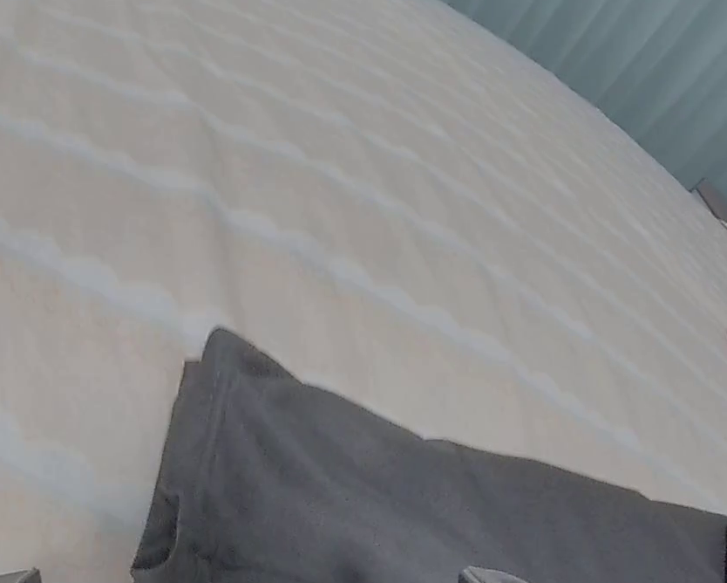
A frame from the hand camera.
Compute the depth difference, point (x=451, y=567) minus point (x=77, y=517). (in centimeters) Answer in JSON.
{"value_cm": 4.8}
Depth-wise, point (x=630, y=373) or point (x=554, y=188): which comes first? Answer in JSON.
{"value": "point (x=630, y=373)"}
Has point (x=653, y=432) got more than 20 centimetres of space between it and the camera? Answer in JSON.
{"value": true}
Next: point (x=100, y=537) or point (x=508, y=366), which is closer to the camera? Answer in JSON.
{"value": "point (x=100, y=537)"}
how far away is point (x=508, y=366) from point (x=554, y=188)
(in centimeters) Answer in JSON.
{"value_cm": 31.4}
